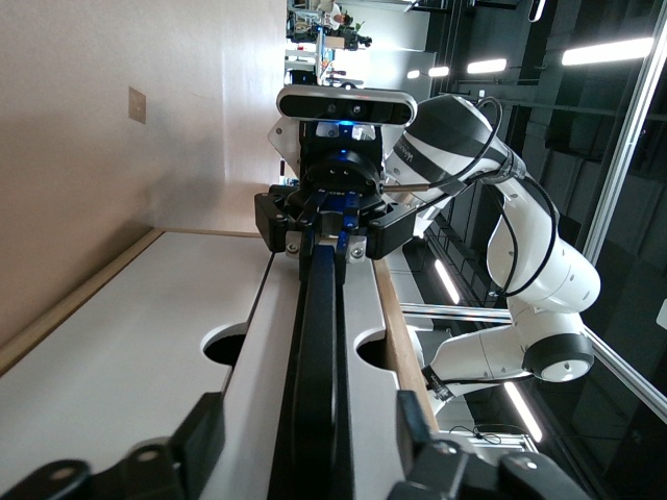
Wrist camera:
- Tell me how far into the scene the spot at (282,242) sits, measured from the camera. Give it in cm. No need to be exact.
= 30
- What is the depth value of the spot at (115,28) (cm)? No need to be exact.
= 28
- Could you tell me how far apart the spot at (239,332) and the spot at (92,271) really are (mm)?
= 115
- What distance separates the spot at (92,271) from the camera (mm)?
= 271
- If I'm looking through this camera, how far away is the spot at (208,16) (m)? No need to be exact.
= 0.49
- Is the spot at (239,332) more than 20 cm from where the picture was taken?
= Yes
